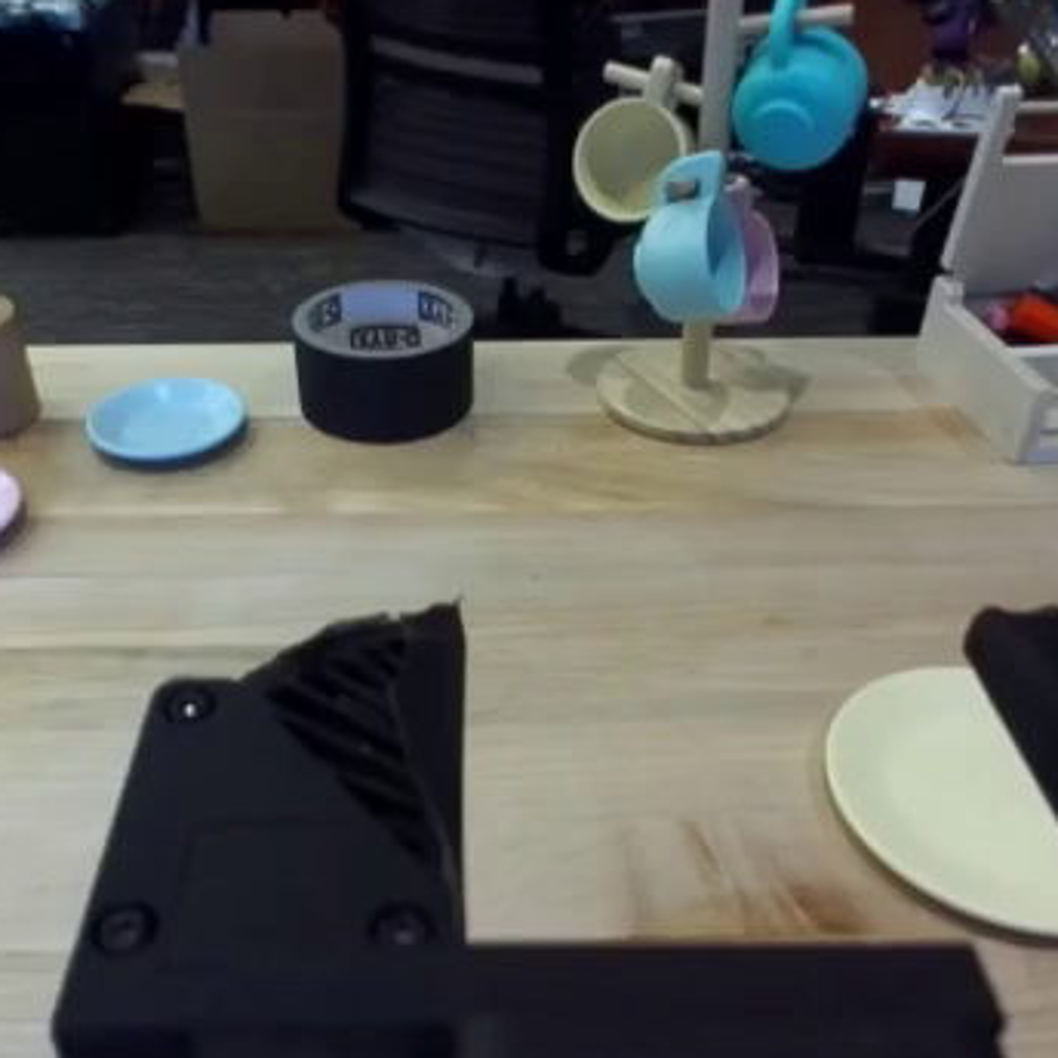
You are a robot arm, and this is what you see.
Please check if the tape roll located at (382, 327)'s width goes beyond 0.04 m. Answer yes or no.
yes
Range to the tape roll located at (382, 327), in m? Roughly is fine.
0.62 m
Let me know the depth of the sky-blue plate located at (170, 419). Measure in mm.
583 mm
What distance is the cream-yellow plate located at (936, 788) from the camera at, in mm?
383 mm
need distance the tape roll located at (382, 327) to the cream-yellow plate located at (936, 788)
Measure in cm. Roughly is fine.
37 cm
